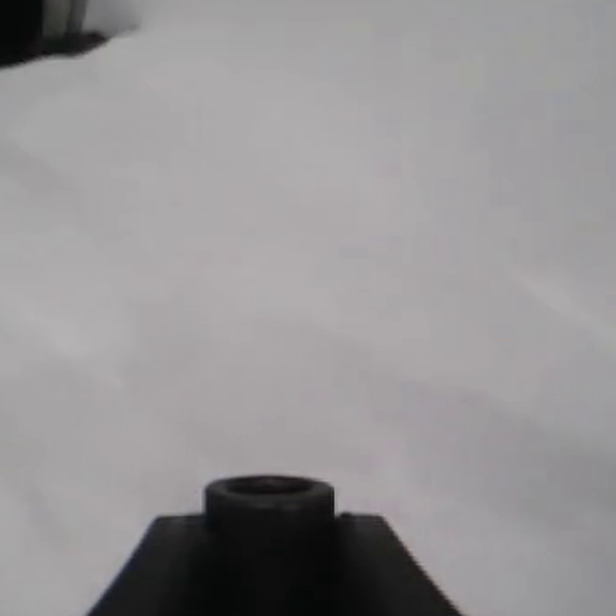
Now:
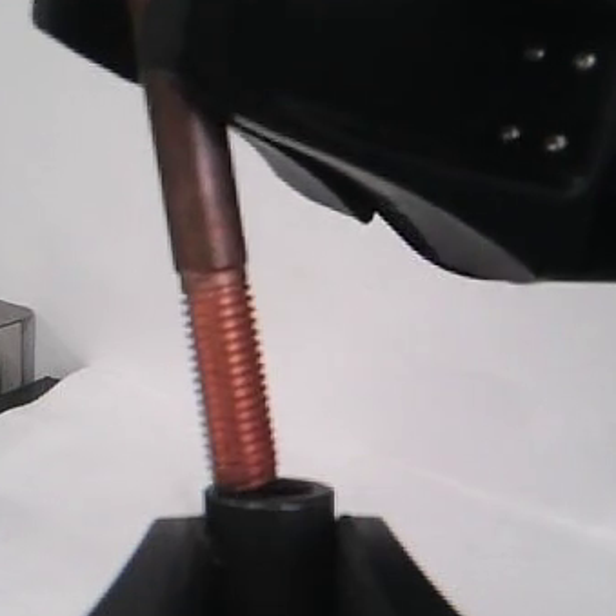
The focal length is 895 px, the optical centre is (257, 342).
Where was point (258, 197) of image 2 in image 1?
out of view
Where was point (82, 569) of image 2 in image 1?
[103, 249]
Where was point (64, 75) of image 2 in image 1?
out of view
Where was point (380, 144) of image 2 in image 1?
moved
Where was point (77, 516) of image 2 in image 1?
[105, 192]
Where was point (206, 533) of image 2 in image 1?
on the gripper
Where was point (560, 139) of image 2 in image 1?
out of view
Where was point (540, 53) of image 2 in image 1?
out of view
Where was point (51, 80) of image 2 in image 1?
out of view
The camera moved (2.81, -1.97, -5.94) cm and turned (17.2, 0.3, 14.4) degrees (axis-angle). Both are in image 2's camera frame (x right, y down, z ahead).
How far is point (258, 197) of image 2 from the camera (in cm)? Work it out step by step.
Match in image 1: out of view, so can't triangulate
Depth ≈ 76.3 cm
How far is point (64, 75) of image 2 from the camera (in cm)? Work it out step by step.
Match in image 1: out of view, so can't triangulate
Depth ≈ 80.6 cm
